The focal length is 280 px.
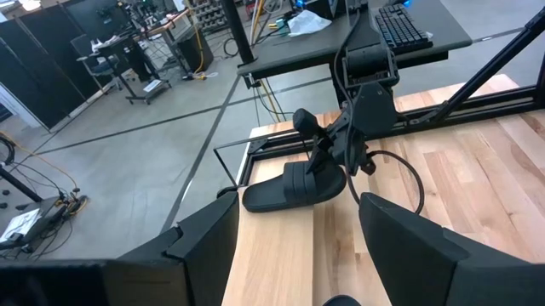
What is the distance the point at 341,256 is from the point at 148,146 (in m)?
3.092

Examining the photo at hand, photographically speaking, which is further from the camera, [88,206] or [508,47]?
[88,206]

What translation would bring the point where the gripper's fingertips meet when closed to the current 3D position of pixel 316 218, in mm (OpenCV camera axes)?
(81, 119, 501)

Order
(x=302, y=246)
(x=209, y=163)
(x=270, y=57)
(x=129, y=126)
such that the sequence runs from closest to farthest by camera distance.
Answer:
(x=302, y=246)
(x=270, y=57)
(x=209, y=163)
(x=129, y=126)

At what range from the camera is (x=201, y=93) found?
3850 millimetres

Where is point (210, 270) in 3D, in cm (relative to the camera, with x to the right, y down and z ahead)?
(-1.7, 3.0, 7.3)

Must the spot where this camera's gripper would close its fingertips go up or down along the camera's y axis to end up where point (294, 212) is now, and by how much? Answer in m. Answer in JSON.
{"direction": "down", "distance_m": 0.103}

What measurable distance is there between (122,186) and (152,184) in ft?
1.337

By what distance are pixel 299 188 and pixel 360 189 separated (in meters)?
0.167

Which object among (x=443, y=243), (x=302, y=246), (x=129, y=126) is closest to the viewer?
(x=443, y=243)

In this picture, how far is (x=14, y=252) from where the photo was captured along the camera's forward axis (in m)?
2.357

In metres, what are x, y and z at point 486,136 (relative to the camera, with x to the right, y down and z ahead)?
(0.478, -0.043, 0.616)

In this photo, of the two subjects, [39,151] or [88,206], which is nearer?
[88,206]

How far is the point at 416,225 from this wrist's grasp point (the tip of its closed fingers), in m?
0.045

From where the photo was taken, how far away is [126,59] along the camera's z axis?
13.936ft

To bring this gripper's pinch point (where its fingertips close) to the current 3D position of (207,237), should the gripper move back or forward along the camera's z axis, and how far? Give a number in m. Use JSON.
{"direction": "back", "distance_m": 0.040}

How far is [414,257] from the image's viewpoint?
72 millimetres

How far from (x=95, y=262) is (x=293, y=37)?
1210mm

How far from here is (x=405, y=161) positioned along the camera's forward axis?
2.057 ft

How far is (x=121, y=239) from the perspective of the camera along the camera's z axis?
2.114 meters

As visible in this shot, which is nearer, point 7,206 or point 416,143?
point 416,143

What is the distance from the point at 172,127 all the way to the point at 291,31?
8.330ft

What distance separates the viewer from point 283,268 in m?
0.501

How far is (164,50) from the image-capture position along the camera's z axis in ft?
15.678

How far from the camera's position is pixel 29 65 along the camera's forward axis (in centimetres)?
427.7

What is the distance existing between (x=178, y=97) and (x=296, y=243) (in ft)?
12.992

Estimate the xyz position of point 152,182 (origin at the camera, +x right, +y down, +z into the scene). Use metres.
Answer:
(-1.138, 0.249, 2.562)
